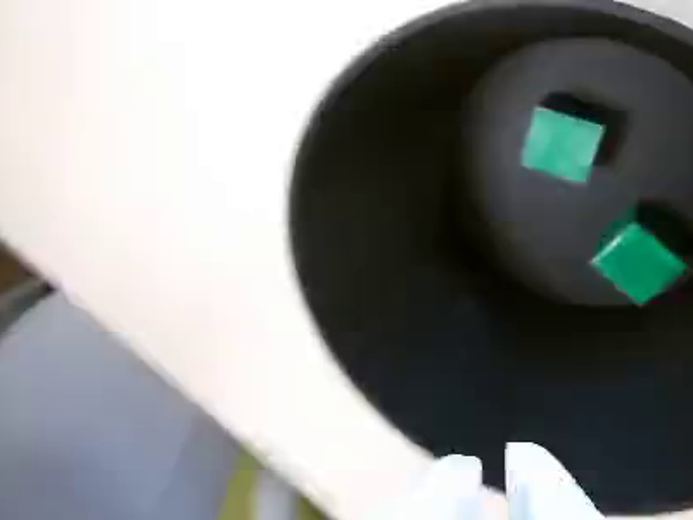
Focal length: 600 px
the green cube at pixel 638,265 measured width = 2.3 centimetres
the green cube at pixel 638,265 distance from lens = 19.2 centimetres
